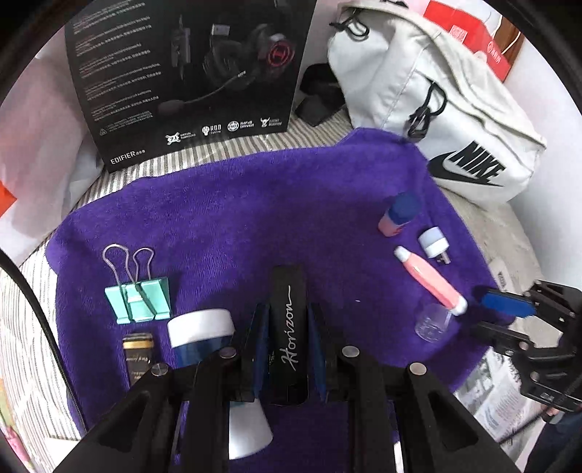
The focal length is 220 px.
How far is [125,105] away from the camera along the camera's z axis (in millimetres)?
123

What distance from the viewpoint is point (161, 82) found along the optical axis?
123 millimetres

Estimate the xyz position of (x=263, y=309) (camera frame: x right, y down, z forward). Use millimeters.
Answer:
(-12, 30, 114)

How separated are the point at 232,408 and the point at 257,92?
24.5 cm

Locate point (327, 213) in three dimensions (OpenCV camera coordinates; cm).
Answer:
(3.4, -3.2, 17.9)

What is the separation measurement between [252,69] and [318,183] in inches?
4.91

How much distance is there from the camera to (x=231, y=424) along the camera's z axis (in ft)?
0.254

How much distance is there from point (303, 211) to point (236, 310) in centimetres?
9.2

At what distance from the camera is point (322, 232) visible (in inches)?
6.71

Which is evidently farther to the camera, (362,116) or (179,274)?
(362,116)

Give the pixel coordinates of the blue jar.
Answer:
[200, 335]

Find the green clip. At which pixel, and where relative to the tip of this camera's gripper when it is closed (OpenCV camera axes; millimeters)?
[139, 298], offset (-89, -7, -18)

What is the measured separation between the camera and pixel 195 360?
88mm

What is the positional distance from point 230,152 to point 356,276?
0.167 meters

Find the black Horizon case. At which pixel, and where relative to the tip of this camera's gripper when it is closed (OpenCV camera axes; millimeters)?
[287, 320], offset (1, 1, -16)

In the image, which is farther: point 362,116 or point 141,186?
point 362,116

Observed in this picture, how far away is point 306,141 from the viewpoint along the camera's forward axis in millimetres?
235

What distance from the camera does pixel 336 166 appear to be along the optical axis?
18.1 centimetres

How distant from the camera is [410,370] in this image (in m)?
0.063

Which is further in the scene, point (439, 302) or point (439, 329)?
point (439, 302)
